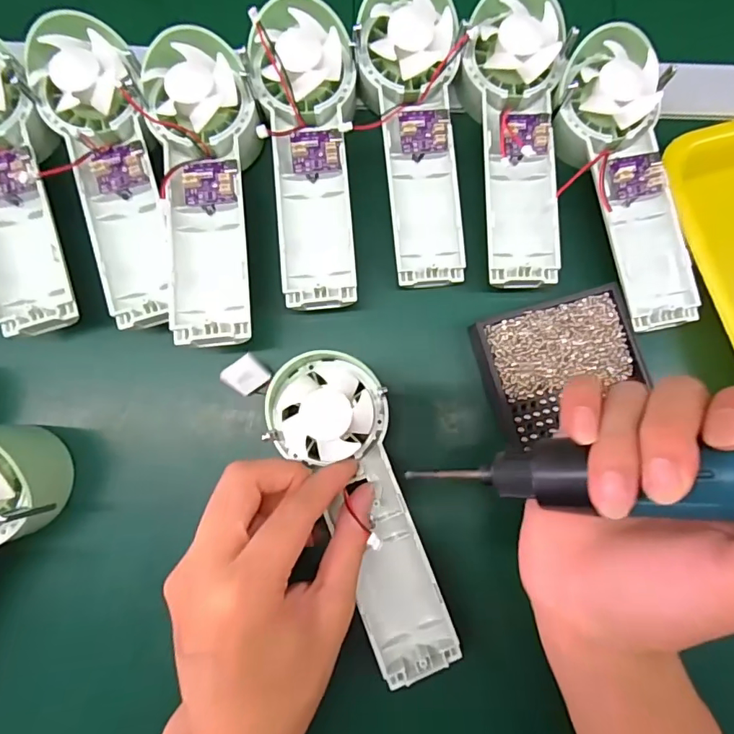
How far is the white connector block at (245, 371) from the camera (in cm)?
28.8
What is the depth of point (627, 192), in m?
0.27
